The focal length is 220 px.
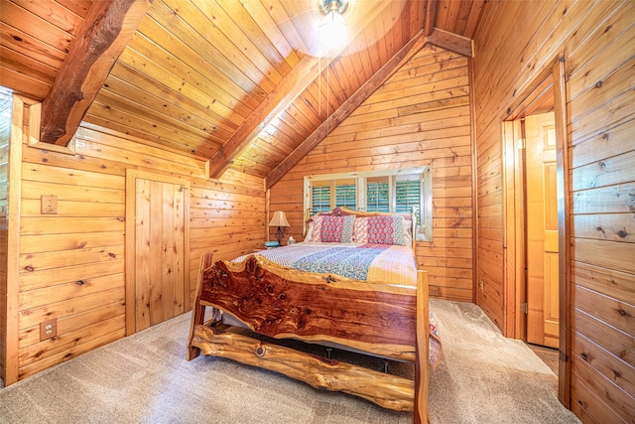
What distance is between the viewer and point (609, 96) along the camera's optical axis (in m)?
0.98

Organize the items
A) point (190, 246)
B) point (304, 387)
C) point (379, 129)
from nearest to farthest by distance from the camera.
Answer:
point (304, 387)
point (190, 246)
point (379, 129)

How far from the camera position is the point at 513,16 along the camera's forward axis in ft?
5.96

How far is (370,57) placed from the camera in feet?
9.52

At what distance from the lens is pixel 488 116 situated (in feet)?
7.75

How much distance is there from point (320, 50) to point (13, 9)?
2.07 metres

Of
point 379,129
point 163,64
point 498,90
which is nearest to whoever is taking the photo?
point 163,64

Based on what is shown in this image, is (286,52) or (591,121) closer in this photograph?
(591,121)

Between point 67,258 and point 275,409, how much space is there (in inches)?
74.9

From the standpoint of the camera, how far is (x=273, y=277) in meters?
1.44

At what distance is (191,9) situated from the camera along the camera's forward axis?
5.24ft

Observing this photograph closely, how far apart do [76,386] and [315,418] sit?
5.03ft

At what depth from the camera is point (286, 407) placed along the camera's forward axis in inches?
49.4

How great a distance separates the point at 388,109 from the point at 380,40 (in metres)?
0.86

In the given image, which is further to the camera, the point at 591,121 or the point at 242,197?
the point at 242,197

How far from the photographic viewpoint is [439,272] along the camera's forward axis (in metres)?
2.98

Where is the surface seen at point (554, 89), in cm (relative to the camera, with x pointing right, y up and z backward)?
(140, 72, -133)

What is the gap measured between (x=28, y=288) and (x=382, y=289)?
92.6 inches

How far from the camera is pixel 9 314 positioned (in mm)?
1457

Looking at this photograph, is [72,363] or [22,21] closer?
[22,21]

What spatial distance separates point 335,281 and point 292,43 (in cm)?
226

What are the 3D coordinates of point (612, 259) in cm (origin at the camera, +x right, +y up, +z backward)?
(127, -21, -97)

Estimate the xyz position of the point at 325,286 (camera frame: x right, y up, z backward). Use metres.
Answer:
(0.05, -0.43, -1.30)
